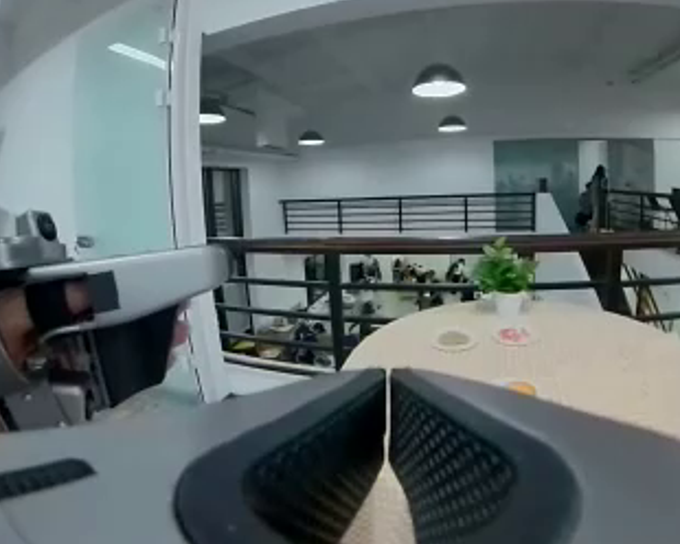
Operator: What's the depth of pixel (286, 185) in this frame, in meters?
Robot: approximately 7.856 m
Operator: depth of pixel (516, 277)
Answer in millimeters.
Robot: approximately 1022 mm
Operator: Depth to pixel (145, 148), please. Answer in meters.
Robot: approximately 1.530 m
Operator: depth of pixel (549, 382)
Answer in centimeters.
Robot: approximately 70.4 cm
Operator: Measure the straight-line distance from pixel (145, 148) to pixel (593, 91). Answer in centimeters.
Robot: approximately 710.5 cm
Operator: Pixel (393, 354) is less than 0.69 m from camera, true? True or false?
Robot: false
